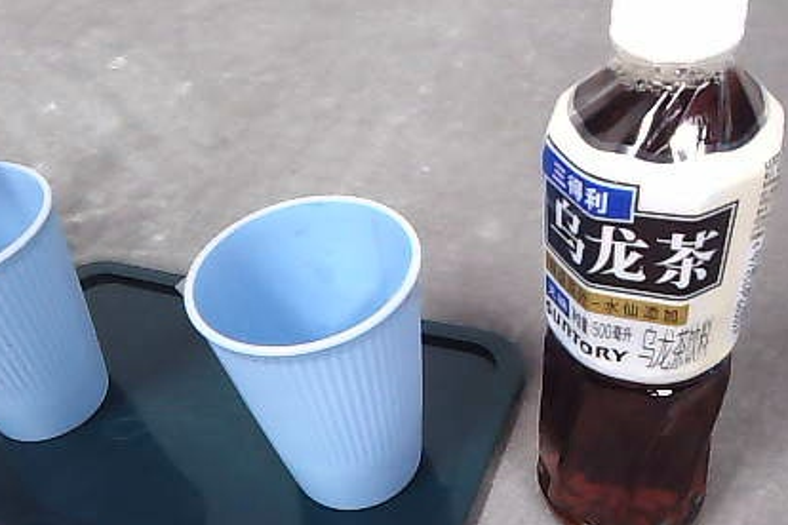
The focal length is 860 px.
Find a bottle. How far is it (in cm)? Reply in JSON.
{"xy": [665, 141], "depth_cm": 20.5}
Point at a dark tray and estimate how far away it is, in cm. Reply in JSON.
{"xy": [170, 468], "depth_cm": 37.3}
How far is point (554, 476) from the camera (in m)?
0.317
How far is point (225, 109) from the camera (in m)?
0.575
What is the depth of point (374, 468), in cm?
32.5
